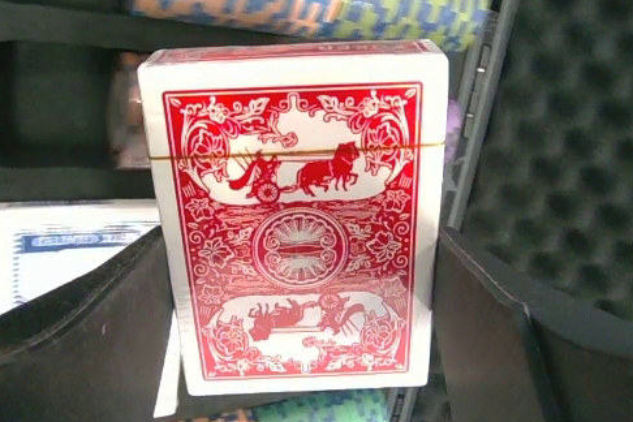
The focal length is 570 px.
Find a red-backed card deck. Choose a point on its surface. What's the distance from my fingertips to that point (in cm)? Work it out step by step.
Where the fingertips would meet: at (282, 227), depth ≈ 14.9 cm
Red-backed card deck: at (297, 128), depth ≈ 11.8 cm
Forward = object depth − fingertip depth = 11.8 − 14.9 = -3.1 cm
Right of the fingertips ≈ 0.5 cm
Down from the fingertips ≈ -2.4 cm
Straight-line distance = √(forward² + right² + down²) = √((-3.1)² + 0.5² + (-2.4)²) = 4.0 cm
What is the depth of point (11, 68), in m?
0.188
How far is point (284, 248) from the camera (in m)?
0.131
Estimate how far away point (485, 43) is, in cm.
25.0
